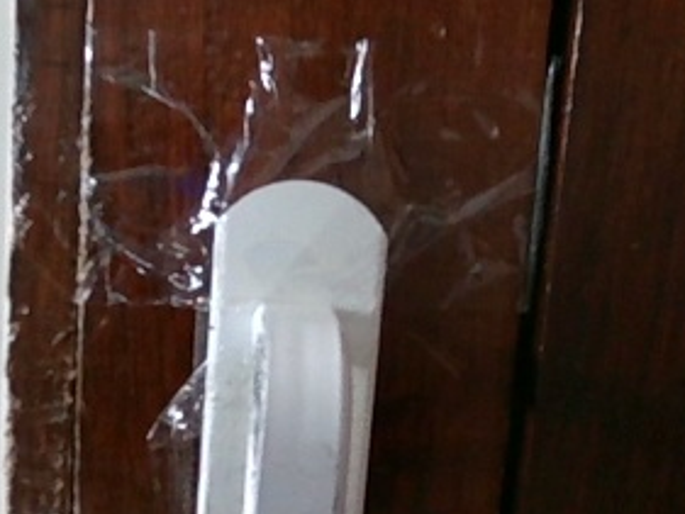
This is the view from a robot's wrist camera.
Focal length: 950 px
Need depth of the white bar handle at (286, 425) from the camera.
[a] 29.2 cm
[b] 20.2 cm
[c] 14.0 cm
[c] 14.0 cm
Please estimate how far the white bar handle at (286, 425) lies from point (286, 213).
[a] 6.2 cm
[b] 4.1 cm
[b] 4.1 cm
At what distance from the camera does point (154, 218) appear?
[a] 34.1 cm
[b] 69.6 cm
[c] 16.7 cm
[d] 142.4 cm
[c] 16.7 cm
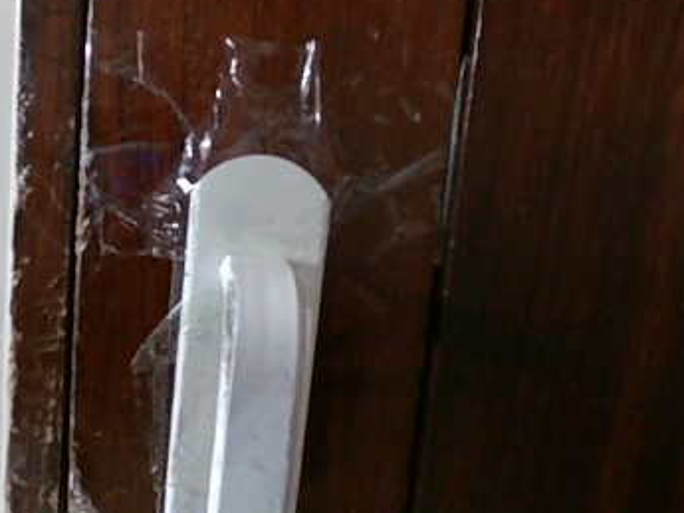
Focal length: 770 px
Need depth of the white handle at (238, 434) from the camera.
[a] 14.0 cm
[b] 4.6 cm
[c] 2.6 cm
[d] 8.0 cm
[a] 14.0 cm
Please estimate how far point (665, 195) lies from the white handle at (238, 434).
[a] 11.5 cm
[b] 5.7 cm
[a] 11.5 cm
At what distance from the camera does point (278, 353) appear?
[a] 14.0 cm
[b] 19.7 cm
[a] 14.0 cm
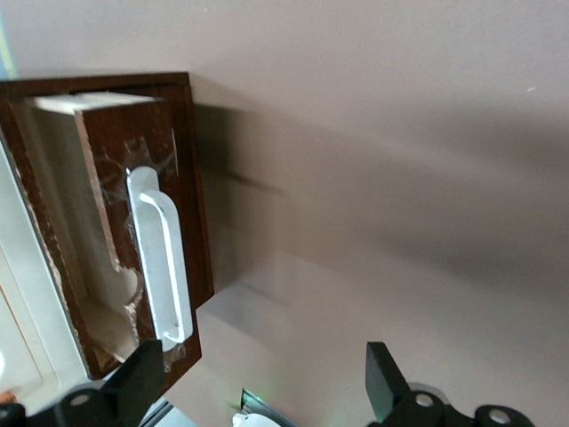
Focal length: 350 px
Need depth of the long white bar handle at (160, 262) from the camera.
[a] 81.3 cm
[b] 52.8 cm
[c] 34.2 cm
[c] 34.2 cm
Please estimate how far the long white bar handle at (160, 262) lies from point (298, 334).
[a] 3.1 cm
[b] 12.5 cm
[c] 6.2 cm
[d] 25.2 cm
[d] 25.2 cm
At what distance from the camera does point (298, 334) appear?
[a] 50.7 cm
[b] 176.1 cm
[c] 94.5 cm
[a] 50.7 cm
